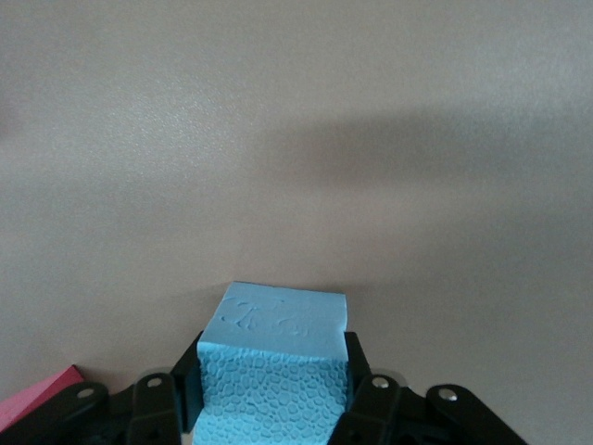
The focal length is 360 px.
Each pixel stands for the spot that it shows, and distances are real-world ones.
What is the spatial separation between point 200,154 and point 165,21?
6.0 centimetres

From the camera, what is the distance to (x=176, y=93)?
0.166m

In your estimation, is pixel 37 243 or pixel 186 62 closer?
pixel 186 62

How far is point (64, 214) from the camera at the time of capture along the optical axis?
183 mm

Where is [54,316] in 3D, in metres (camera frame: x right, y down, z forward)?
(-0.136, 0.050, 0.197)

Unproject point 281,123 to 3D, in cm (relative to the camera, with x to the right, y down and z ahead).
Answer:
(-0.8, -4.8, 16.7)

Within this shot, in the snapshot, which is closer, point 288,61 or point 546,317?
point 288,61

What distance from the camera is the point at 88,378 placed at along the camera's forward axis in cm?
20.5

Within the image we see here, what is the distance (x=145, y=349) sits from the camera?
19.9cm

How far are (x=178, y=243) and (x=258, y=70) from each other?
92 mm

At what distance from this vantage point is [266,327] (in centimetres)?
14.6

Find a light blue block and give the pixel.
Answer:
[272,371]

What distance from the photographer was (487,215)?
0.564 feet

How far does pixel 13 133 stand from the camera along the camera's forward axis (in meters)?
0.174

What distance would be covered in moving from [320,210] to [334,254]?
2.3 cm

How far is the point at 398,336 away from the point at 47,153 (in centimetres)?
20.1

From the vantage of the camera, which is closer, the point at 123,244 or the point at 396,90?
the point at 396,90

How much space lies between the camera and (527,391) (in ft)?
0.635
